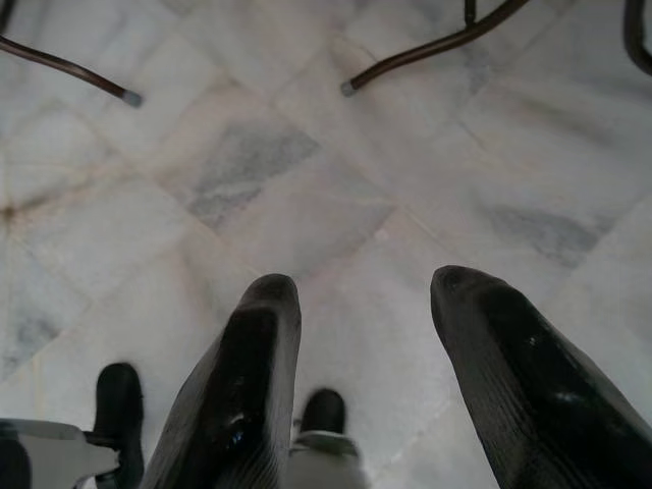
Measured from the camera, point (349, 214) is 71.3 centimeters away.
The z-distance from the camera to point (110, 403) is 62.4 centimeters.
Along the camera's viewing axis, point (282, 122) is 77.8 centimeters out.
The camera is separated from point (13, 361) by 69.2 centimeters.
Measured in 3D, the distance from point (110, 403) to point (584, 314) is 74.4 centimeters.
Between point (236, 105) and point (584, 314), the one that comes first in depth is point (584, 314).
